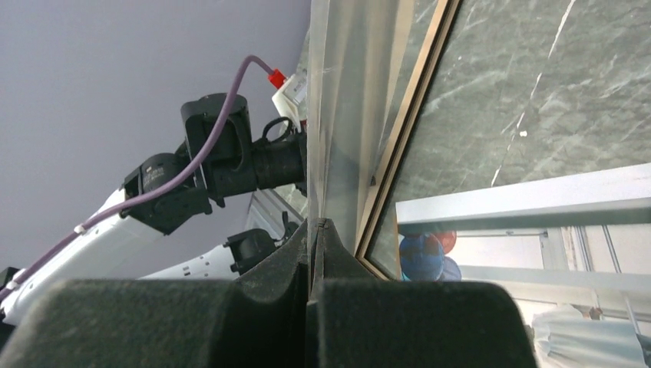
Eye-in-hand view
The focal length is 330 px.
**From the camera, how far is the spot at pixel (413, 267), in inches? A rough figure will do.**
16 in

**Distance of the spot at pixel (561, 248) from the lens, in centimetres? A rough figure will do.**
29 cm

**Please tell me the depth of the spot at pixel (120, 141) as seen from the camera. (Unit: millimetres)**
622 mm

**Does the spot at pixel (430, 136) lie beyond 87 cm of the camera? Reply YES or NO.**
NO

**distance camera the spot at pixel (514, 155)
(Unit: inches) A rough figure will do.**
13 in

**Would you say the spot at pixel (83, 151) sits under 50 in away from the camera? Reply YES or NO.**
YES

